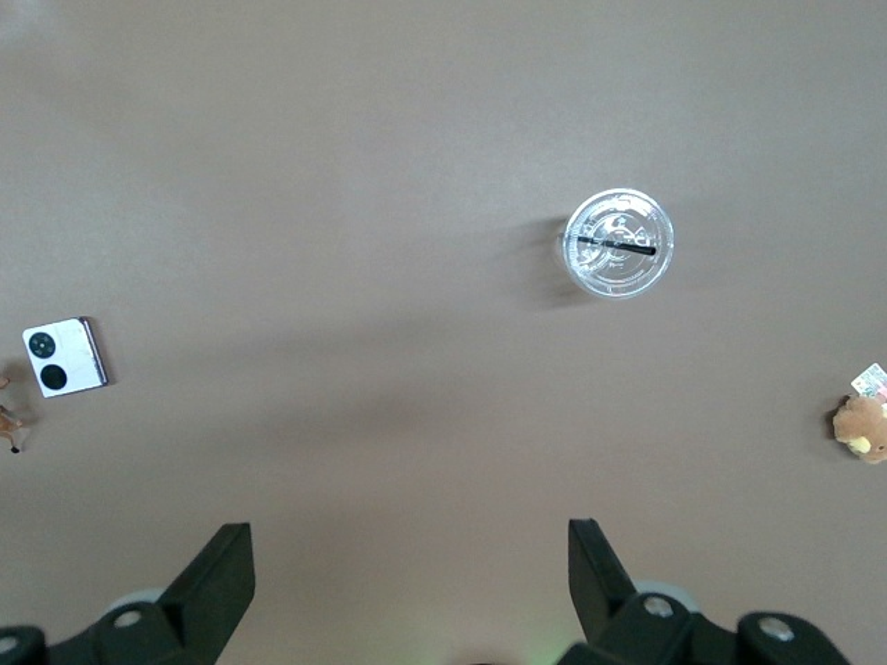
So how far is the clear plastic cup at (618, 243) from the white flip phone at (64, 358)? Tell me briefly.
roughly 63 cm
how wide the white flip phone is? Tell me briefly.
The white flip phone: about 8 cm.
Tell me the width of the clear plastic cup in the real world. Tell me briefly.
About 10 cm across.
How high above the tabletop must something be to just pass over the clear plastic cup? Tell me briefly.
It reaches 17 cm.
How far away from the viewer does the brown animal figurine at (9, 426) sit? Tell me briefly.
Somewhere near 65 cm.
